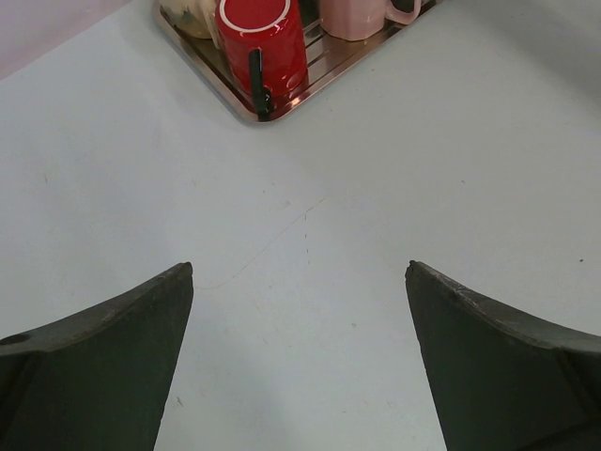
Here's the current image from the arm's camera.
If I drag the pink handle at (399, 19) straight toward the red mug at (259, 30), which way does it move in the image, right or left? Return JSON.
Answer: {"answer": "left"}
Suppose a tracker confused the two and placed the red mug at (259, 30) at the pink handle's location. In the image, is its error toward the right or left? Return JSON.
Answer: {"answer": "right"}
